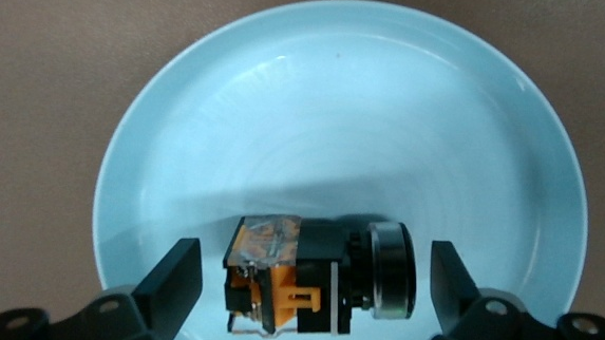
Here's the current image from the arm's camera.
1. Which of the two, the light blue plate seen at (339,116) or the orange switch seen at (317,271), is closer to the fingers of the gripper?
The orange switch.
